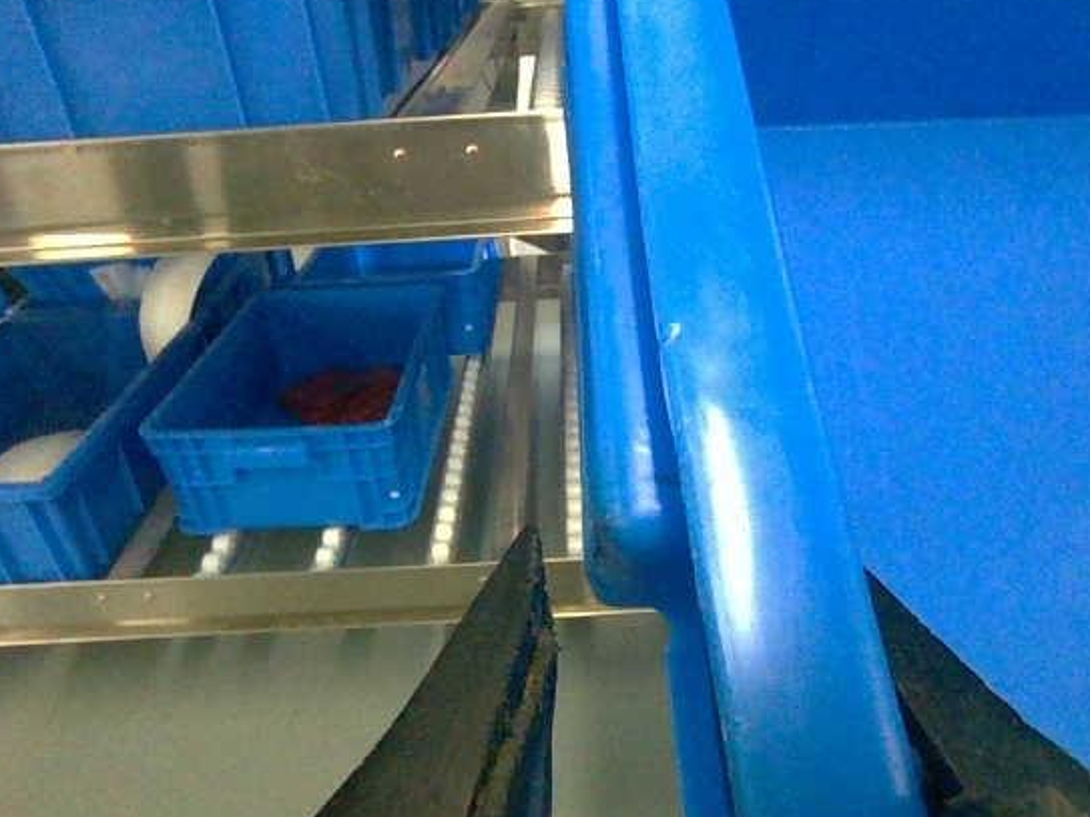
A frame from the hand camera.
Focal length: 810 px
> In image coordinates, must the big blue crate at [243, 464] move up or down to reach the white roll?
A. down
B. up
B. up
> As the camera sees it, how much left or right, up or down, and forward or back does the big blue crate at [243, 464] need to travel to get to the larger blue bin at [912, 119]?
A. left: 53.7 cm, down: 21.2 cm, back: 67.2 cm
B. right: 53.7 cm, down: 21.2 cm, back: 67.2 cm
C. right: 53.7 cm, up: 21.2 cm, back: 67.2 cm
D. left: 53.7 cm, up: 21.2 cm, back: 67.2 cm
C. right: 53.7 cm, up: 21.2 cm, back: 67.2 cm
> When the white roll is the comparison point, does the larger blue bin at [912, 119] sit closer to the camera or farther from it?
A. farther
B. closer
B. closer
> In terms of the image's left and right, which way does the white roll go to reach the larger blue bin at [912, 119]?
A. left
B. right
B. right
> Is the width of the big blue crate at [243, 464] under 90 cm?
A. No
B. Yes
B. Yes
